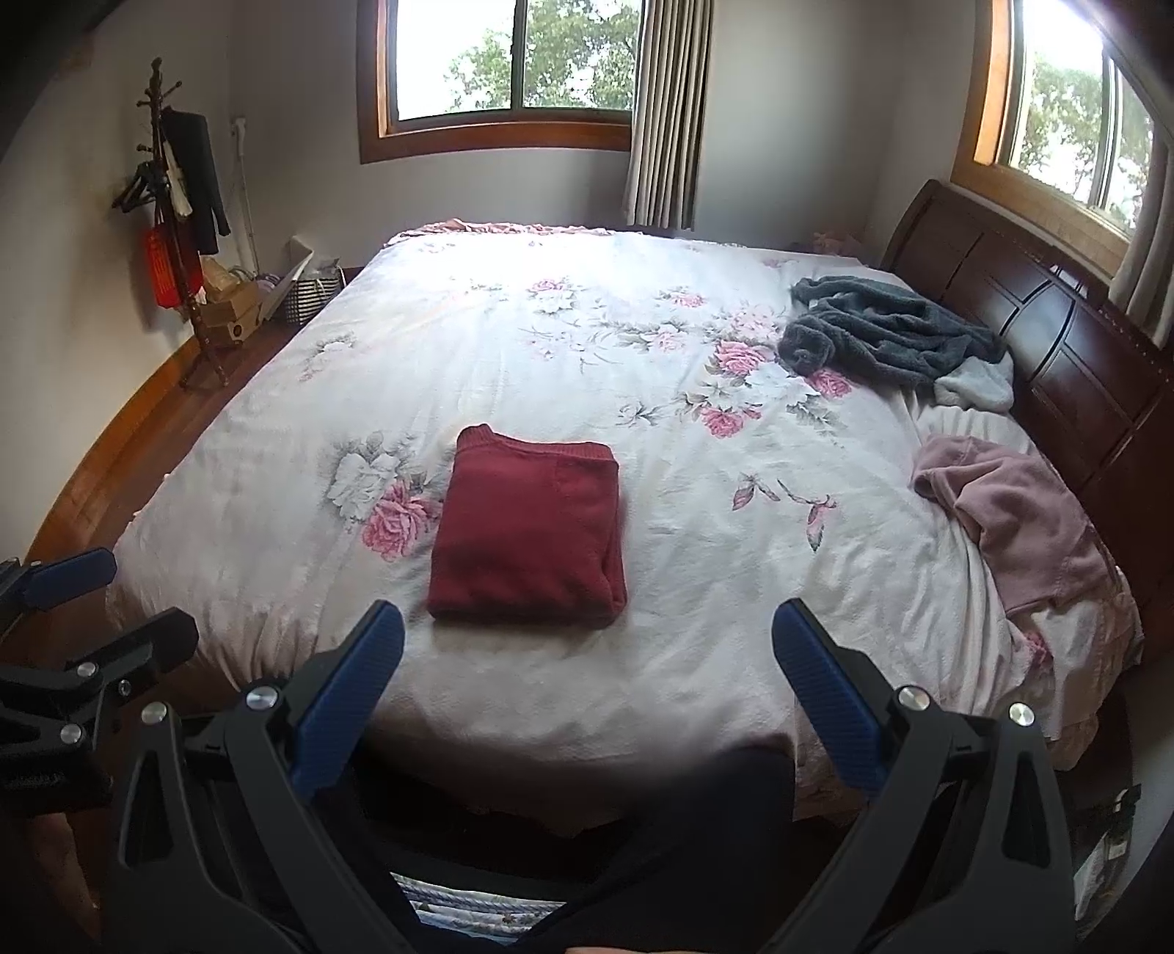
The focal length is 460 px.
- Depth to the red sweater, please.
a) 0.293 metres b) 0.589 metres
- b) 0.589 metres
- the red sweater, width
a) 0.241 metres b) 0.524 metres c) 1.139 metres
- a) 0.241 metres
- what is distance of the bedspread to the camera
a) 0.309 metres b) 0.672 metres
- b) 0.672 metres
- I'd like the distance from the camera to the grey garment at pixel (878, 332).
a) 2.645 metres b) 0.894 metres c) 1.538 metres d) 0.520 metres
- b) 0.894 metres
